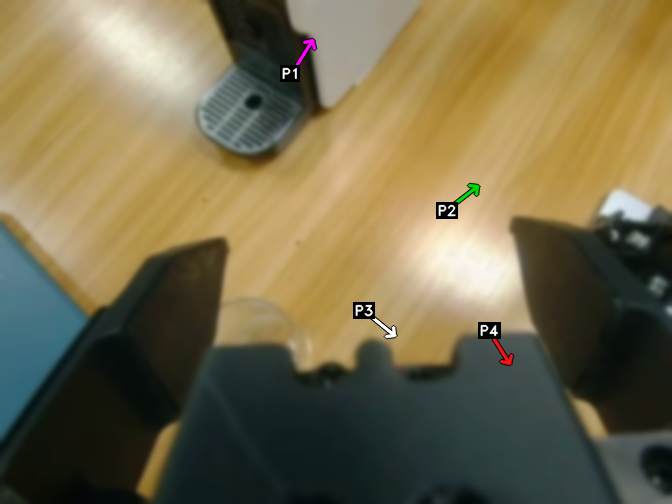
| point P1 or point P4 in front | Point P4. |
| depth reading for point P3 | 12.4 in. |
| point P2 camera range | 13.7 in. |
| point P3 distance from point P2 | 6.4 in. |
